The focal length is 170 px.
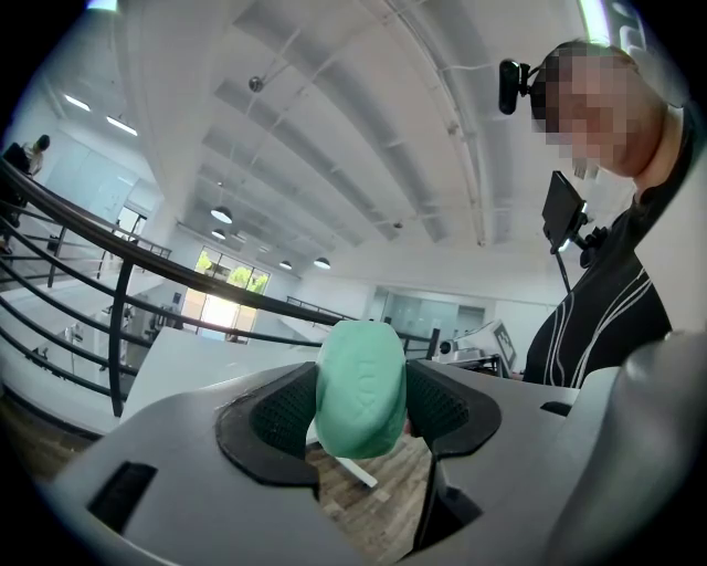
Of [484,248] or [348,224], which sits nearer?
[484,248]

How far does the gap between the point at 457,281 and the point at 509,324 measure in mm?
1531

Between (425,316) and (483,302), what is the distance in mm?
2013

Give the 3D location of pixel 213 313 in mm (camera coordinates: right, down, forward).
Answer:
(-5858, 1222, 5454)

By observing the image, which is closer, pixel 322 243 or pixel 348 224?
pixel 348 224

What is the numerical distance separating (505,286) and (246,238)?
26.768 ft

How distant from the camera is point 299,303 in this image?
7.16m

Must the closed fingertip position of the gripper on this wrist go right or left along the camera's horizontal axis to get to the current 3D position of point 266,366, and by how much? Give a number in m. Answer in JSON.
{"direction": "left", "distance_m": 0.398}

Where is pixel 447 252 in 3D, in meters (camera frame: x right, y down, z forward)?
(2.332, -0.805, 4.085)

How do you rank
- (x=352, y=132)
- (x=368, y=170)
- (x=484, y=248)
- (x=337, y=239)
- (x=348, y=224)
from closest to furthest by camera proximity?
(x=352, y=132)
(x=368, y=170)
(x=484, y=248)
(x=348, y=224)
(x=337, y=239)

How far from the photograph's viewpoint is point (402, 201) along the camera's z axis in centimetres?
354.8

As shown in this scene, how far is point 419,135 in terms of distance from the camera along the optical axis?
76.54 inches

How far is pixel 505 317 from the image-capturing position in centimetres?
277.7

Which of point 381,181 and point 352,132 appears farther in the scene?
point 381,181

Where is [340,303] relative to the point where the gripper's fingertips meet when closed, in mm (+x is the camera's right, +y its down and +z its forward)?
(-686, 694, 5965)

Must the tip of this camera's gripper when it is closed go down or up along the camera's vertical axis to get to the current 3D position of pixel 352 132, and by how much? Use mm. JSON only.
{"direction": "up", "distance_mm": 2569}

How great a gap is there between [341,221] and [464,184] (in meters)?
3.77

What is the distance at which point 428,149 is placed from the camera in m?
2.13

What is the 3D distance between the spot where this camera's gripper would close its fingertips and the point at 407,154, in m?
3.26

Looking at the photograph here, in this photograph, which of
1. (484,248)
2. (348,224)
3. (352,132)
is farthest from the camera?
(348,224)

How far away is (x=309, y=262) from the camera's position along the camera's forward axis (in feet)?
25.09

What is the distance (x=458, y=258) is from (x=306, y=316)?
4088 mm

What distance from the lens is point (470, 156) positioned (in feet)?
5.50

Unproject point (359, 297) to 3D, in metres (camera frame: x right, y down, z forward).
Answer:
(0.009, 0.501, 5.618)

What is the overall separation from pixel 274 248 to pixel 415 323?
6.46 m

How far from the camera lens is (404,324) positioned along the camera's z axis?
611.7 cm

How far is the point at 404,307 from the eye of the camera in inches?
249.46
